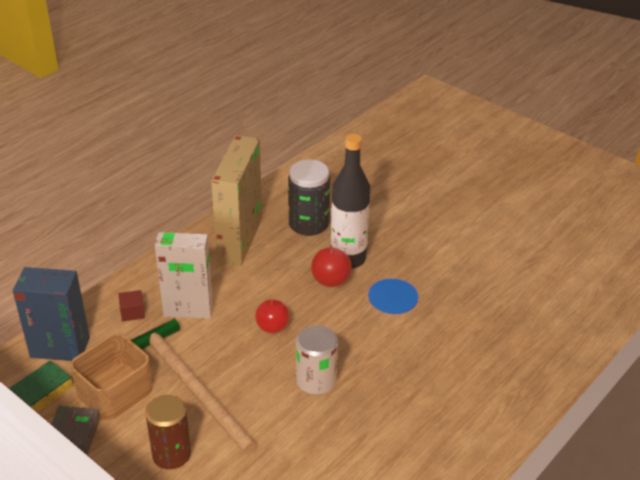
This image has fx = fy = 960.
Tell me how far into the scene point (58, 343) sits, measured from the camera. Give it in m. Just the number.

1.76

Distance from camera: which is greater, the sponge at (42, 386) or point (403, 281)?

point (403, 281)

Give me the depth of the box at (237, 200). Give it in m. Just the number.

1.89

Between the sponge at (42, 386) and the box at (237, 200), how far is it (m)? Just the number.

0.51

